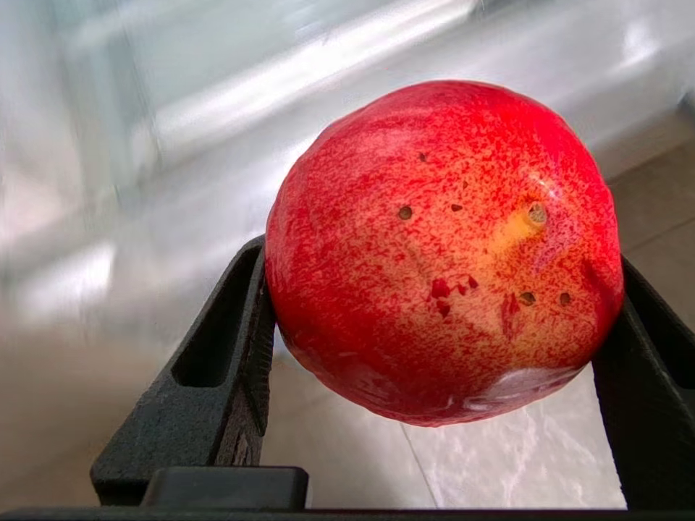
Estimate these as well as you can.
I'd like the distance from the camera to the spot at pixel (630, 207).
1186 mm.
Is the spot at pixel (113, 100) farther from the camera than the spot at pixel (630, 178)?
No.
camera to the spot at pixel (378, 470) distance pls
1108 mm.
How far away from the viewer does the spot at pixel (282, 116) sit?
519 mm.
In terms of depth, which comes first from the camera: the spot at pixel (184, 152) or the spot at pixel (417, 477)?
The spot at pixel (184, 152).
